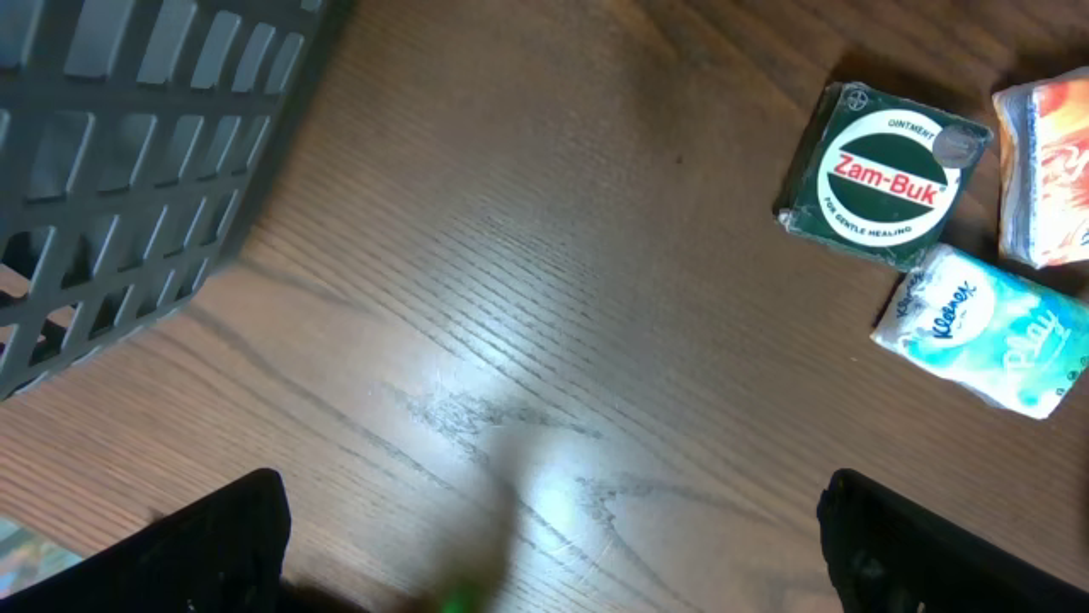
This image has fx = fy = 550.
<question>Sweeping your eyes across from the left edge, would the dark green Zam-Buk tin at (890, 152) be seen after or before the midpoint?</question>
<answer>After</answer>
<question>If one arm comes in from the left edge of the photo and another from the right, which arm is farther from the dark green Zam-Buk tin at (890, 152), left or right?</question>
<answer>Left</answer>
